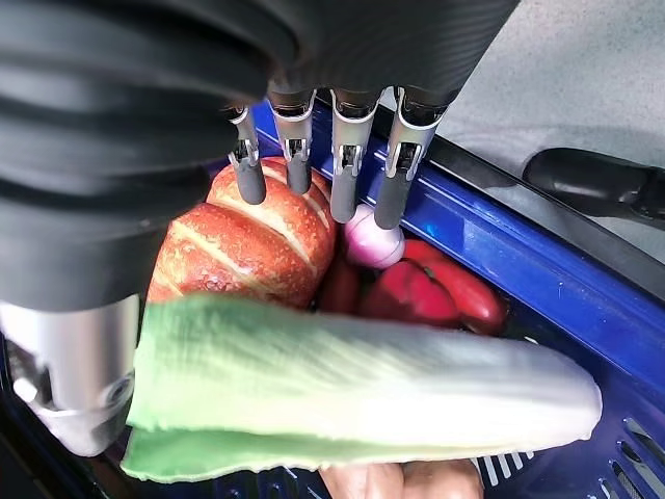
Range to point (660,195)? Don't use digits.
forty centimetres
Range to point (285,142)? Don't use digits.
thirteen centimetres
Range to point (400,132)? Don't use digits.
eleven centimetres
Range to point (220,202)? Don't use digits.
nineteen centimetres
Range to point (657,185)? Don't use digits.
forty-one centimetres
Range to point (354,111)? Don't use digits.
eleven centimetres
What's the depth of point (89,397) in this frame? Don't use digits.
seven centimetres
